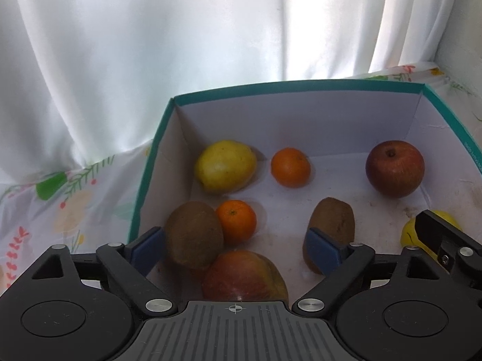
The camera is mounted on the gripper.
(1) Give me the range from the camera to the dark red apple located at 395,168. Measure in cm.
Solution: 22.4 centimeters
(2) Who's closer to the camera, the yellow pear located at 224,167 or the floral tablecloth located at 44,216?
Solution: the yellow pear
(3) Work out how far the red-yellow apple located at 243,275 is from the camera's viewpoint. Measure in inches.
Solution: 6.4 inches
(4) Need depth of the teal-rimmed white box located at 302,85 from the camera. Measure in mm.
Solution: 237 millimeters
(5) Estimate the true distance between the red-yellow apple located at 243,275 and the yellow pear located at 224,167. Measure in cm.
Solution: 11.9 centimeters
